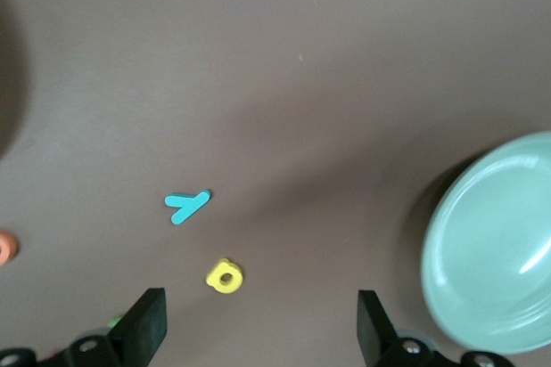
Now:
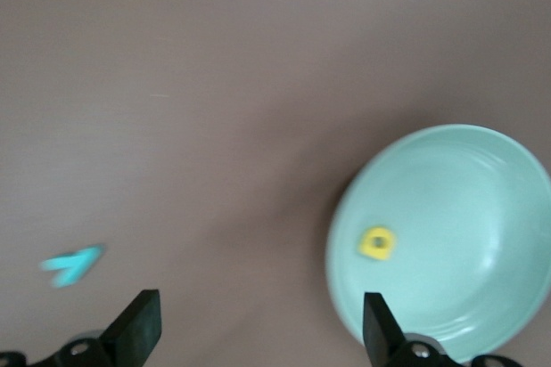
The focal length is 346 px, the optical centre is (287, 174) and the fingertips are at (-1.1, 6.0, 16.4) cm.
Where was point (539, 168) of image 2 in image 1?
out of view
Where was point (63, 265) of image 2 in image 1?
[179, 204]
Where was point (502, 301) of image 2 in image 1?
out of view
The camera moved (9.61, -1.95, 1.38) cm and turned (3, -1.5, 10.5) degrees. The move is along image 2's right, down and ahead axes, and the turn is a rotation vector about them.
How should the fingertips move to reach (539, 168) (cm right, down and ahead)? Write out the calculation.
Same point in image 1: out of view, so can't triangulate
Estimated depth ≈ 27.1 cm
Right of the camera ≈ 20.0 cm
Down from the camera ≈ -0.4 cm
From the fingertips = (right, down, depth) - fingertips = (20.0, -0.4, 27.1) - (-1.1, 6.0, 16.4) = (21.1, -6.4, 10.7) cm
Would the fingertips close on that exact spot? no
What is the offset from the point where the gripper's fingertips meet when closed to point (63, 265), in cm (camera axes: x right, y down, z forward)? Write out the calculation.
Same point in image 1: (179, 204)
Lens distortion: small
With the camera's turn undone = (179, 204) rotated by (-3, 1.5, -10.5) degrees = (197, 240)
Shift in x = 197 - 63 = 134 px
Pixels from centre = 197 - 287 = -90 px
Depth = (focal length · move right - pixels from centre · move ahead) / shift = (346 · 9.61 - (-90) · 1.38) / 134 = (3325.06 - (-124.2)) / 134 = 3449.26 / 134 = 25.7 cm
Right of the camera ≈ -16.8 cm
Down from the camera ≈ 6.9 cm
From the fingertips = (right, down, depth) - fingertips = (-16.8, 6.9, 25.7) - (-1.1, 6.0, 16.4) = (-15.7, 0.9, 9.3) cm
Would the fingertips close on that exact spot? no
